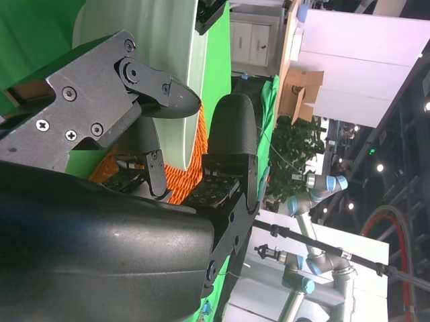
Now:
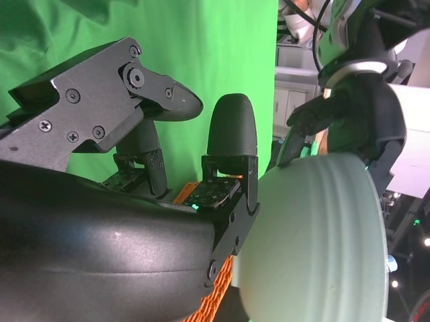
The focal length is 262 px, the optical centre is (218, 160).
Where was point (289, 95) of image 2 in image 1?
[252, 29]
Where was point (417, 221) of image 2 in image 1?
[372, 151]
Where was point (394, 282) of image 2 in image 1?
[350, 205]
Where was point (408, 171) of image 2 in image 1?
[365, 103]
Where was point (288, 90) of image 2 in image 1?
[252, 23]
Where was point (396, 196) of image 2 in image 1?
[356, 129]
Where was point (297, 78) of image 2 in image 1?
[260, 9]
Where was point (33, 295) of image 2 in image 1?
on the gripper
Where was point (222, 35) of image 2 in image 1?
out of view
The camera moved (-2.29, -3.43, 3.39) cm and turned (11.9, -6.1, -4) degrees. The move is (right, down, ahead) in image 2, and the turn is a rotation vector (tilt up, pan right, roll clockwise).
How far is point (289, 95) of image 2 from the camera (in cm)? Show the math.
In image 1: (252, 29)
Lens distortion: small
With the camera's turn undone = (252, 29) rotated by (-11.9, 6.1, 4) degrees = (284, 93)
Parallax in x = 284 − 289 = -5 px, too small to triangulate
Estimated depth ≈ 210.7 cm
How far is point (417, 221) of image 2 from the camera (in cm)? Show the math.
In image 1: (372, 151)
Lens distortion: small
With the camera's turn undone = (372, 151) rotated by (-11.9, 6.1, 4) degrees = (414, 220)
Parallax in x = 414 − 417 = -3 px, too small to triangulate
Estimated depth ≈ 438.9 cm
